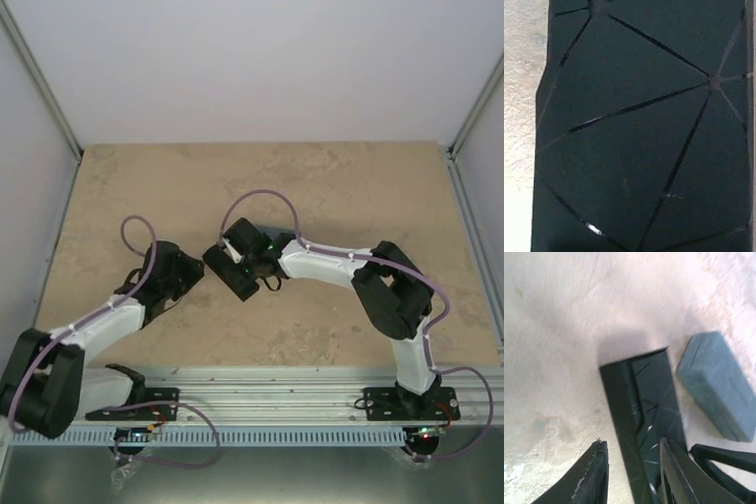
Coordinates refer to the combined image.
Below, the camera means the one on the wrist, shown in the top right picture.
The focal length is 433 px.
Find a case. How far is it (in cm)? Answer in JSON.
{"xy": [646, 121], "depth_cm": 9.5}
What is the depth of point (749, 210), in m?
0.09
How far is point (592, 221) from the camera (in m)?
0.09
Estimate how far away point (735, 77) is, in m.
0.10
